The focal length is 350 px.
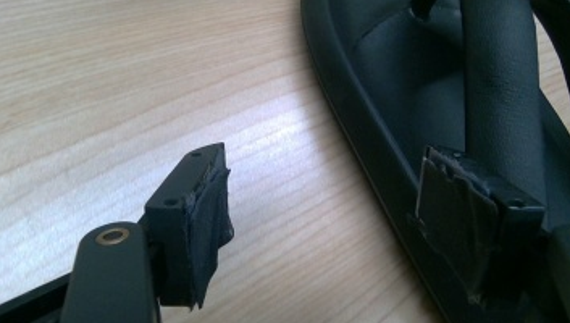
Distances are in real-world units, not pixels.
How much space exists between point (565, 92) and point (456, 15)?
97 millimetres

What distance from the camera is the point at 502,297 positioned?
7.4 centimetres

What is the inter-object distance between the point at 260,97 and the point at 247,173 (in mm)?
37

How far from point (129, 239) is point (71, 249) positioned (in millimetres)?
66

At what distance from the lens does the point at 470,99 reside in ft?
0.426

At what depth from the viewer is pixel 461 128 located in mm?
171

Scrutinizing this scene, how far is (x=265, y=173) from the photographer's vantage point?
14.5 centimetres

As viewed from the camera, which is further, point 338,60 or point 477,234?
point 338,60

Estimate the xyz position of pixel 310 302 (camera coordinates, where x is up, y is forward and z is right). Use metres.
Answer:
(-0.053, 0.131, 0.010)

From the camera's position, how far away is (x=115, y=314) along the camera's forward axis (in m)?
0.051

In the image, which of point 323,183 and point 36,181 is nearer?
point 36,181

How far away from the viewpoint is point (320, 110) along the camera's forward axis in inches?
6.47

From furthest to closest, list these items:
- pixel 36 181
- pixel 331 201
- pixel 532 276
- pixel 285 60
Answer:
pixel 285 60 → pixel 331 201 → pixel 36 181 → pixel 532 276

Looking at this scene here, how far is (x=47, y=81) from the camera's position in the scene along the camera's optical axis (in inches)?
5.30

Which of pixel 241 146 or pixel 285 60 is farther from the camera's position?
pixel 285 60

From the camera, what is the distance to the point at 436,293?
135mm

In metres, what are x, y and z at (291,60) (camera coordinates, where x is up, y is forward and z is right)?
(0.049, 0.170, 0.003)

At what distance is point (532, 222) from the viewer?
0.068 meters

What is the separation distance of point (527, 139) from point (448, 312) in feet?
0.234

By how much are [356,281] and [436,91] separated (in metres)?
0.102

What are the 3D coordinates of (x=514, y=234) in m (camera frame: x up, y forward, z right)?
(-0.015, 0.069, 0.046)

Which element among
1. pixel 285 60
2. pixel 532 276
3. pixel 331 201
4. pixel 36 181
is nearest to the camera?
pixel 532 276

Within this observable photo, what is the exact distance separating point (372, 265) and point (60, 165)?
0.124 m
